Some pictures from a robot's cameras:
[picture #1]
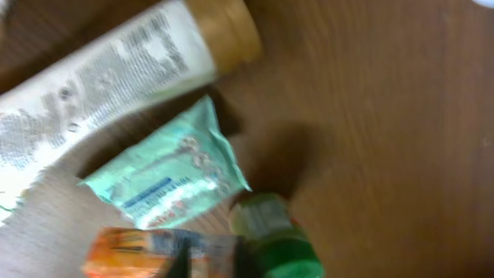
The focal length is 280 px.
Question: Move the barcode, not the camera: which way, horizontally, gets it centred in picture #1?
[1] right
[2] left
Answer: [1] right

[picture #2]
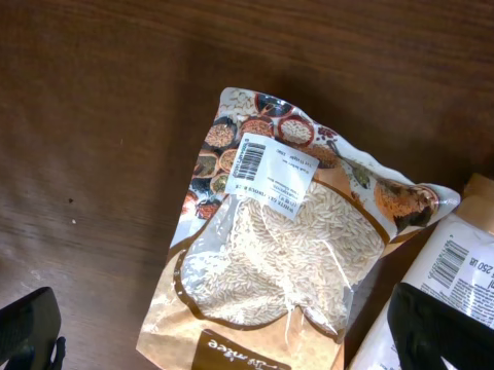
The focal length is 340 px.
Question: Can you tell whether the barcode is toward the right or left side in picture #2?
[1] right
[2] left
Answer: [1] right

